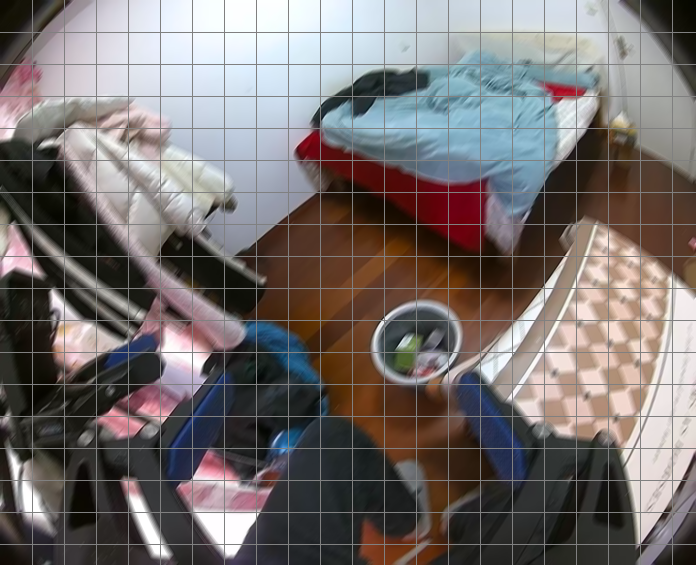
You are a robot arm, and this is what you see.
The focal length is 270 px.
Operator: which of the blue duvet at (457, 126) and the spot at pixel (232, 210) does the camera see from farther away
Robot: spot at pixel (232, 210)
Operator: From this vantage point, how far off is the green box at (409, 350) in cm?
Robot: 78
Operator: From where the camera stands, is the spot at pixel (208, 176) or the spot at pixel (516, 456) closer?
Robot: spot at pixel (516, 456)
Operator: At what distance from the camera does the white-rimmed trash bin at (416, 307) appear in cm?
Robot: 78
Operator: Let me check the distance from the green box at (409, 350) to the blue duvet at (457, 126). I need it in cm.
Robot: 78
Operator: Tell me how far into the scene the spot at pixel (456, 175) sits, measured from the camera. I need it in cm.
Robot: 79
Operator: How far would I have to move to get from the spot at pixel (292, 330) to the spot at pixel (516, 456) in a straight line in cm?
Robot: 129
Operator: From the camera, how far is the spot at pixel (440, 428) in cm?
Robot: 76
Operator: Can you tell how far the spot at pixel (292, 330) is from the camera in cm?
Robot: 130
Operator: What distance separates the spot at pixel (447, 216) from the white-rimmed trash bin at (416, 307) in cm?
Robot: 48
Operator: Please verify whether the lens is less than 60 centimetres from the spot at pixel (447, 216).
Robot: nope
